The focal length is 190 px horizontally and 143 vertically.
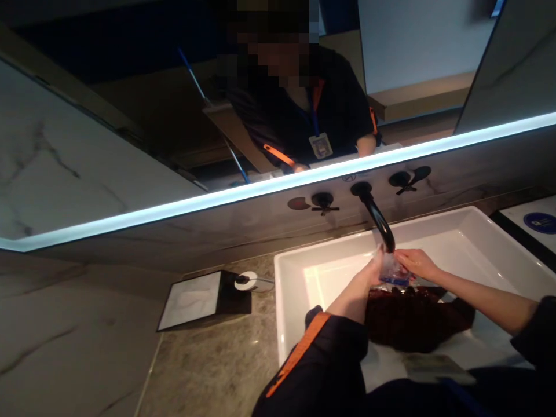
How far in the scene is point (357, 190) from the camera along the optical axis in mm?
417

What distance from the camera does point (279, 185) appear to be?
0.37 m

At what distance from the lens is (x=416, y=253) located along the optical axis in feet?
1.08

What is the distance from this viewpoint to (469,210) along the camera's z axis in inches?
14.81

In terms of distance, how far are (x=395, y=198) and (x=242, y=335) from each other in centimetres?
68.4

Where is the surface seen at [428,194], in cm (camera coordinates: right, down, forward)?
(45.3, -6.1, 46.3)

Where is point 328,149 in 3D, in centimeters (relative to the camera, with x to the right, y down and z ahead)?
(18.9, -30.6, 71.1)

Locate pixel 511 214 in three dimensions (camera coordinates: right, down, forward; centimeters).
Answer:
(69.2, 2.3, 35.9)

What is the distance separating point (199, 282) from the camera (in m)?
0.62

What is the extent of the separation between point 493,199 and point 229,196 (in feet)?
2.92

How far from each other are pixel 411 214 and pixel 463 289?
1.312 feet

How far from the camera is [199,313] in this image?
559 mm

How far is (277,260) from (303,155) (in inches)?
19.23

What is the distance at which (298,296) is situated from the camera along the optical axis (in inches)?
19.73

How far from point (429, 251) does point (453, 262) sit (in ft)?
0.27

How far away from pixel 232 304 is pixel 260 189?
557 millimetres

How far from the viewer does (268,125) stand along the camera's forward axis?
646 millimetres

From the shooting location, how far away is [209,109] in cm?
214.8
